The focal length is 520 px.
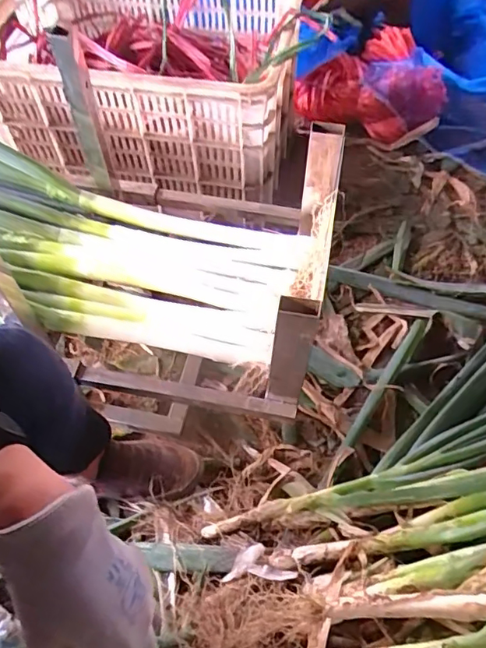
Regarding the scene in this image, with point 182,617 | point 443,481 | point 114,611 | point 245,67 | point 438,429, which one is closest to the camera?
point 114,611

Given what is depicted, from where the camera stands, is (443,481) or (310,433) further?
(310,433)

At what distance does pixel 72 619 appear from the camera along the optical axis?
11.20 inches

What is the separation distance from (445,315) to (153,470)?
52.8cm

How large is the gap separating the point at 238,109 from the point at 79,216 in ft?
0.899

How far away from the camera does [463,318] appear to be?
2.827ft

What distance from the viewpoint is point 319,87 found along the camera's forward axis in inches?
43.16

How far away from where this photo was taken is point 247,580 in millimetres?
629

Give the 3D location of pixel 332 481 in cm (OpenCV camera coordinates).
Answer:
(12.5, 22.1, 71.7)

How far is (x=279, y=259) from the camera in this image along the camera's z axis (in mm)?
706

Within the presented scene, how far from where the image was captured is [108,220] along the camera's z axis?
2.427 feet

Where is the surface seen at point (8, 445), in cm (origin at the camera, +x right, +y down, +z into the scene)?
(-14.5, 7.6, 31.9)

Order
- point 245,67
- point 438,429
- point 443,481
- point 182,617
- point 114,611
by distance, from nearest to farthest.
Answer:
1. point 114,611
2. point 182,617
3. point 443,481
4. point 438,429
5. point 245,67

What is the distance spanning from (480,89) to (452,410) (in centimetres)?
68.4

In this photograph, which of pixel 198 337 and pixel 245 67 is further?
pixel 245 67

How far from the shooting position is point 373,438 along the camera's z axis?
0.762 metres

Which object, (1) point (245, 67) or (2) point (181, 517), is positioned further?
(1) point (245, 67)

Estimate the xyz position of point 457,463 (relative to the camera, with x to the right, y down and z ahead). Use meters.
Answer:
(0.286, 0.186, 0.685)

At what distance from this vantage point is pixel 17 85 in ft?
2.710

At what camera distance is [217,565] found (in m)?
0.645

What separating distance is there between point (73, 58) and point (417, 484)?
0.660 metres

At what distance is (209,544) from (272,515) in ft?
0.305

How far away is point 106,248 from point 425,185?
0.654 meters
